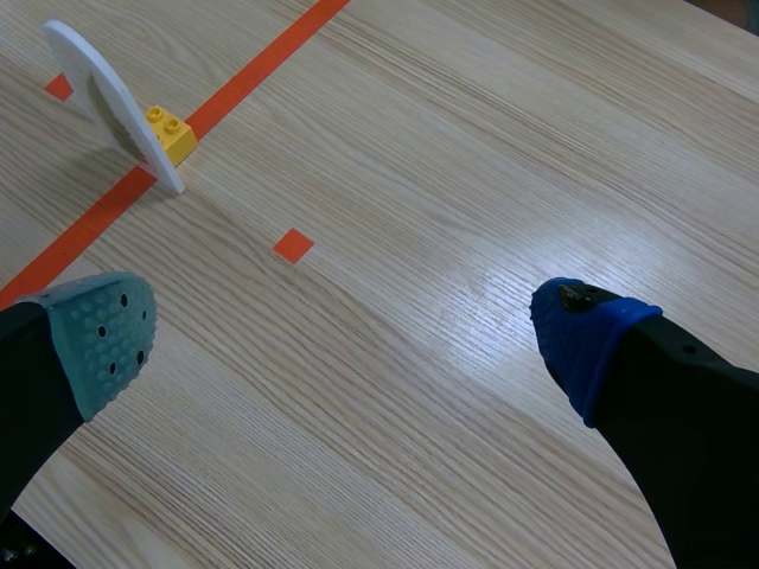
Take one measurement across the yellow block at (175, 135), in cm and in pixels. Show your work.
Actual size ~ 3.7 cm
Edge pixels: (156, 105), (187, 154)
Size in the image = sqrt((187 - 156)**2 + (154 - 105)**2) = 58 px
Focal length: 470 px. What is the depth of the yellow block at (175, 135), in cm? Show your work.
Distance from the camera = focal length * actual size / size in the image = 470 * 3.7 / 58 = 30.0 cm
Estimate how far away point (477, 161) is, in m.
0.340
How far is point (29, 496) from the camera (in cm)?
24.6
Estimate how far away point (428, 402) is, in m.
0.277
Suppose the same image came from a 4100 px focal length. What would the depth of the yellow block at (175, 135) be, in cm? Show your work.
Distance from the camera = focal length * actual size / size in the image = 4100 * 3.7 / 58 = 261.6 cm
